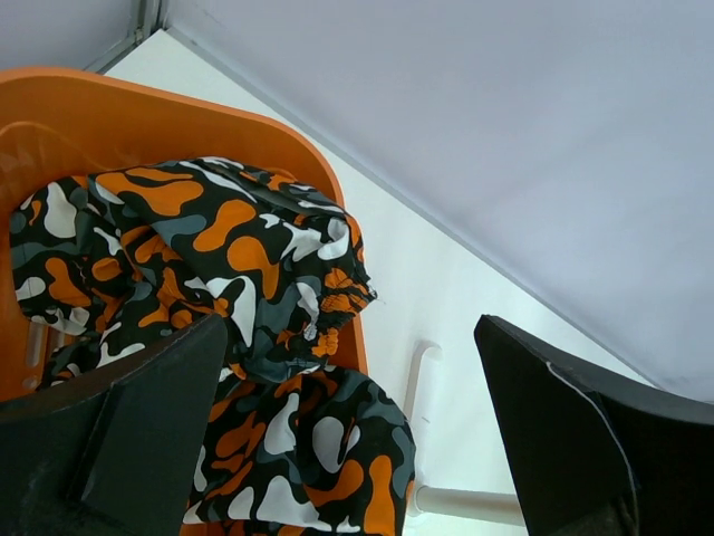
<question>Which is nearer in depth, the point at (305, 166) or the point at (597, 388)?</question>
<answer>The point at (597, 388)</answer>
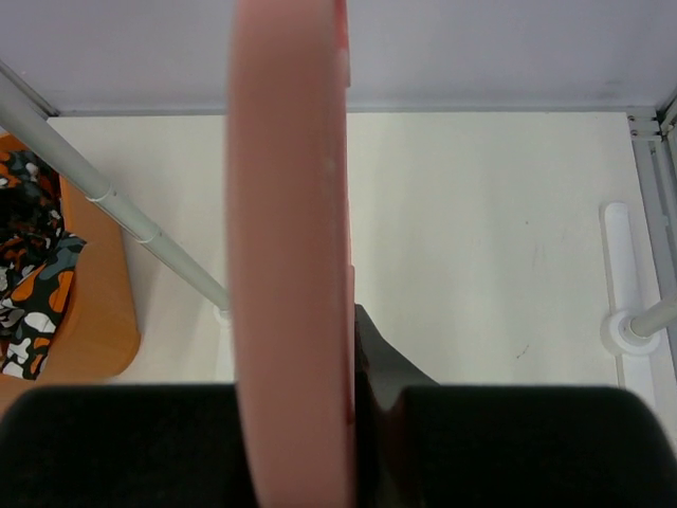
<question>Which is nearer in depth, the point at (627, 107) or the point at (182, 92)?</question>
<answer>The point at (627, 107)</answer>
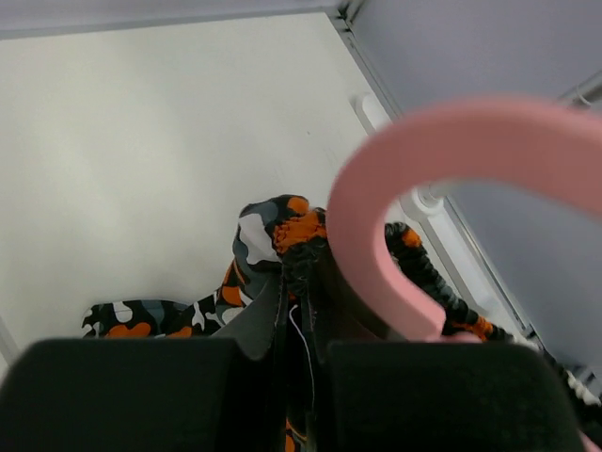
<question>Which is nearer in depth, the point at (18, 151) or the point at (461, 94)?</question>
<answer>The point at (18, 151)</answer>
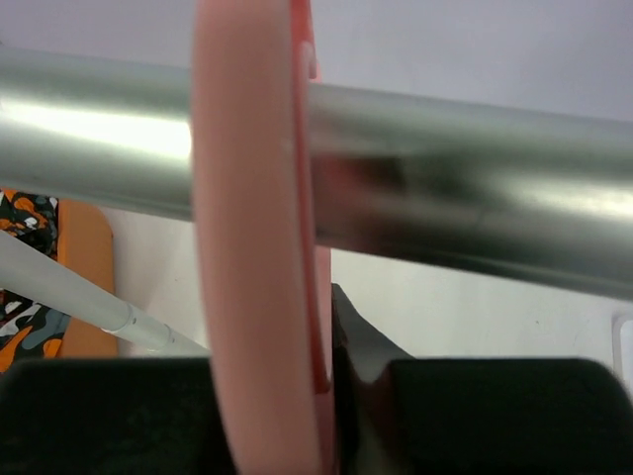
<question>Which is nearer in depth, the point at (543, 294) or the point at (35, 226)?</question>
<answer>The point at (35, 226)</answer>
